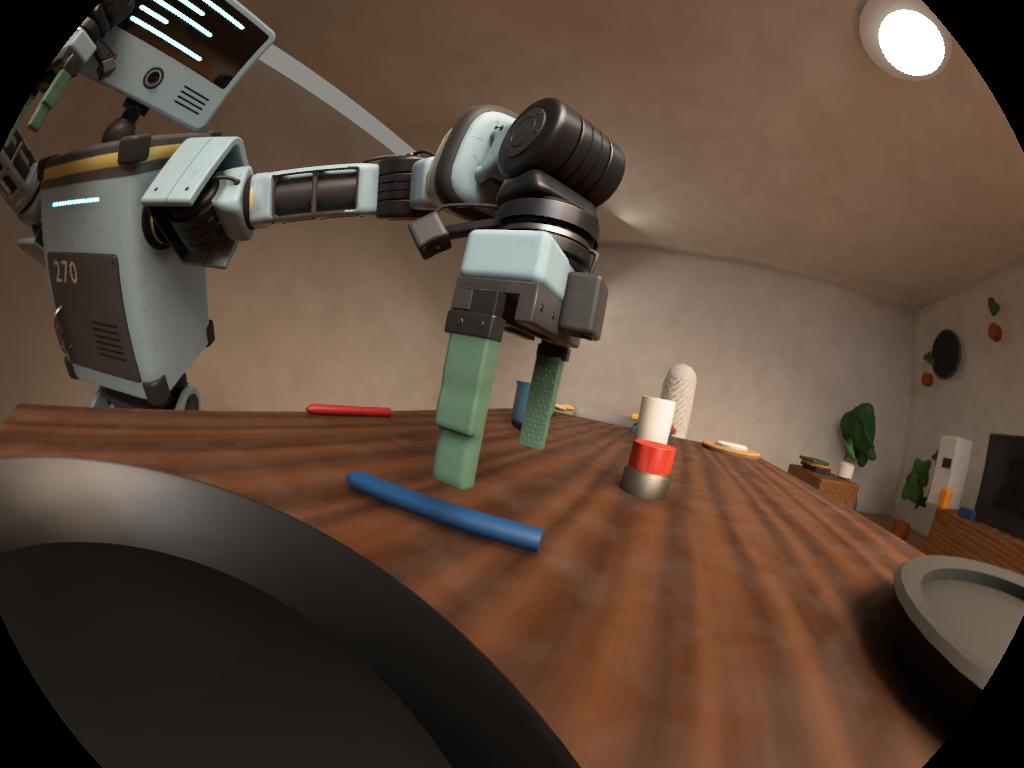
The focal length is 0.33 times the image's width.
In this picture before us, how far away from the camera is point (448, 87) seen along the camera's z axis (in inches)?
73.35

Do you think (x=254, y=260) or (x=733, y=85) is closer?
(x=733, y=85)

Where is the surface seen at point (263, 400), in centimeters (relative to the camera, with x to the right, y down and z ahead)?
(-203.5, 13.5, 225.4)

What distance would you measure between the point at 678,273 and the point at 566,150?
15.053ft

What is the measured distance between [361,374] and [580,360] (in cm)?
277.3

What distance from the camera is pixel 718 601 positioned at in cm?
14.2

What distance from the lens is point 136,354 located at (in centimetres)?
31.0

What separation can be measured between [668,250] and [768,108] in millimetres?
2825

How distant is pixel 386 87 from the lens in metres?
1.838

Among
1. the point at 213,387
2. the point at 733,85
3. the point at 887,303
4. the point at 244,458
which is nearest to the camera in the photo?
the point at 244,458

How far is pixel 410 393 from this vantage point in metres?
3.997

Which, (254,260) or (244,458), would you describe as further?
(254,260)

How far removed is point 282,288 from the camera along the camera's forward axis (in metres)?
2.234

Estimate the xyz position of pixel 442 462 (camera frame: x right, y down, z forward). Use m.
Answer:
(-0.034, 0.038, 0.160)

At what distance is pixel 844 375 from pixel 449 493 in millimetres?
5187

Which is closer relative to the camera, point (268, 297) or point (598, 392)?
point (268, 297)

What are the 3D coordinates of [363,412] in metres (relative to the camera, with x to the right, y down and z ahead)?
(-0.226, 0.043, 0.481)

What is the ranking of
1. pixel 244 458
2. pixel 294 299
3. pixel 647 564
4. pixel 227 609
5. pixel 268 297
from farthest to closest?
1. pixel 294 299
2. pixel 268 297
3. pixel 244 458
4. pixel 647 564
5. pixel 227 609

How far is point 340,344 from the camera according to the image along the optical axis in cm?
292.1

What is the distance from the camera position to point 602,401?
4.339m

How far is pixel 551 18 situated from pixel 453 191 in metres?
2.163

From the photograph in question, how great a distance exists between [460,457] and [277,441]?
9.37 inches

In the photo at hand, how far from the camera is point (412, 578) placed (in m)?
0.141
